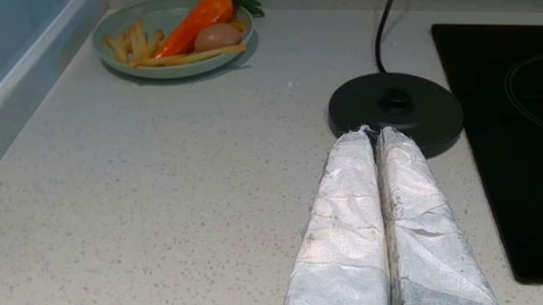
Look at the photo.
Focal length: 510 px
**What's the z-distance of the pale green plate located at 167,23 from the camera (inches)? Number only.**
28.2

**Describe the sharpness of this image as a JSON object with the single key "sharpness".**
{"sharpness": "slightly soft"}

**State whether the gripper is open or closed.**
The gripper is closed, with its two wrapped fingers together.

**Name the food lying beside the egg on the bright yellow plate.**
The plate is pale green, not yellow; fries and an orange carrot-like item are beside the egg.

**Work out how far the table located at 139,212 is from the camera's viewpoint. (Unit: inches) Number only.**
18.0

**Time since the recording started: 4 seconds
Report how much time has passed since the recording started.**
4 seconds have passed since the recording started.

**From where this photo was taken, how far away is the point at 95,69 (inches)? Number only.**
25.5

**Looking at this photo, is the point at 510,9 or the point at 27,105 farther from where the picture was taken?**
point at 510,9

